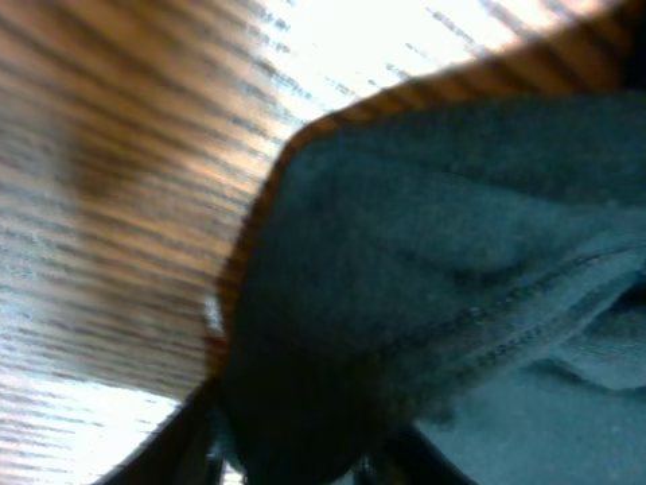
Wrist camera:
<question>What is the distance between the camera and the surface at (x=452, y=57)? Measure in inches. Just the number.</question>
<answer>3.0</answer>
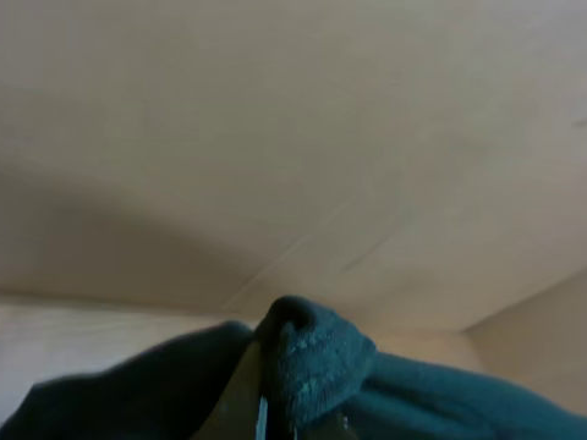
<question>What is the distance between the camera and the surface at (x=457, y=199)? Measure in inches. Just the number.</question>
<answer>20.9</answer>
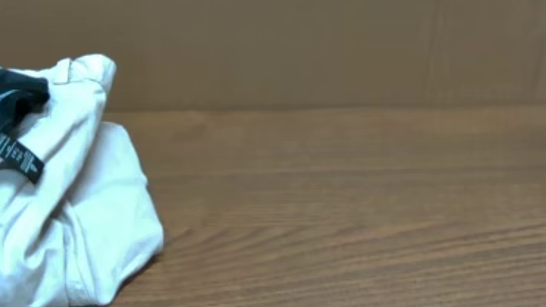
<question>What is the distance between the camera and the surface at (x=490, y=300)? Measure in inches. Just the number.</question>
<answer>12.8</answer>
